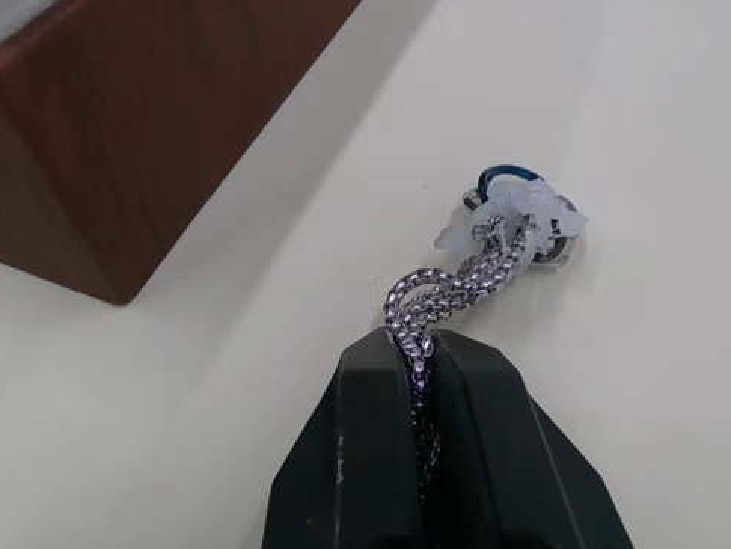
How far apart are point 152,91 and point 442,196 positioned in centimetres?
5.9

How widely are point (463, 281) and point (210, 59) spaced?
0.214 ft

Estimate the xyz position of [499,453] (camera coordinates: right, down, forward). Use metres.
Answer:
(0.015, 0.020, 0.065)

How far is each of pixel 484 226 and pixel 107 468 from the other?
75 mm

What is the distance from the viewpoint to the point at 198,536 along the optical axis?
0.08m

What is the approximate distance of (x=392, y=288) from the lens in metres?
0.10

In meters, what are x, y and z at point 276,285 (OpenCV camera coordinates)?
(-0.017, 0.002, 0.110)

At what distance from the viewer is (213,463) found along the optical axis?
0.09 meters

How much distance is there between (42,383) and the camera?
0.10 metres

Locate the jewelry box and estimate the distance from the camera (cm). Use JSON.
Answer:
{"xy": [112, 104], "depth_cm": 9.4}

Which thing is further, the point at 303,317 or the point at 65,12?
the point at 303,317

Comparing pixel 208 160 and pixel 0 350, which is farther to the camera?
pixel 208 160

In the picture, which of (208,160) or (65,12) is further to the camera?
(208,160)

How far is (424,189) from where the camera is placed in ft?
0.41

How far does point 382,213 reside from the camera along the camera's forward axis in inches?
4.75

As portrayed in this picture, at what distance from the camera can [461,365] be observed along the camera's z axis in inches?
3.18

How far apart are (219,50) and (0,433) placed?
0.261 ft

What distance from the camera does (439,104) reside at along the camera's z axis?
143 millimetres
